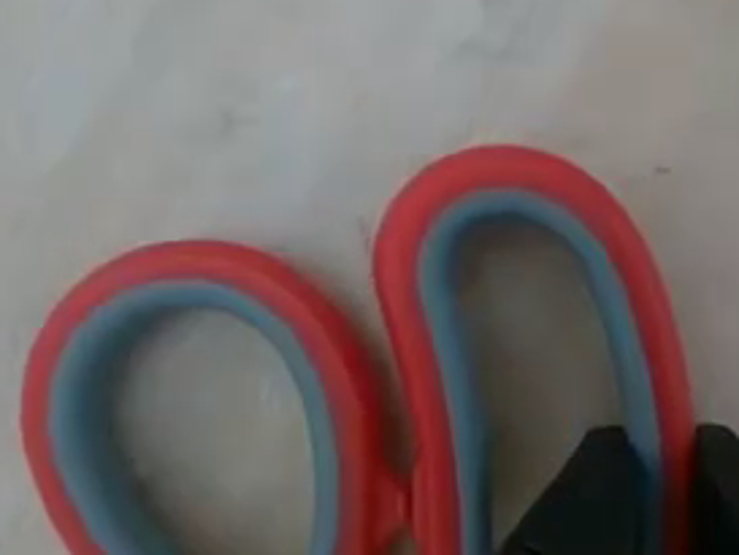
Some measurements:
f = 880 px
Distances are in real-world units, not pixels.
Prompt: What is the direct line distance between the point at [429, 123] and the point at [244, 234]?
Response: 25 mm.

Prompt: Distance of the point at [301, 188] from the lens?
Response: 105 mm.

Prompt: Work out how far the point at [634, 144] is from the camera's viewpoint.
Response: 97 mm.

